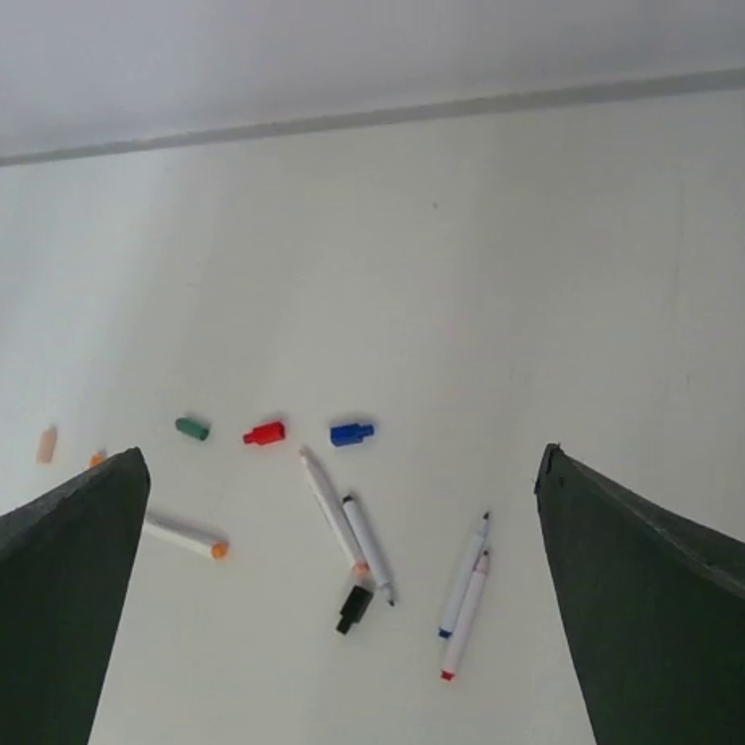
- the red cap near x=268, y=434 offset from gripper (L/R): Left 6.2 centimetres.
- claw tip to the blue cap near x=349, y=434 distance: 38.4 centimetres.
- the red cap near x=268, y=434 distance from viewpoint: 56.2 centimetres.
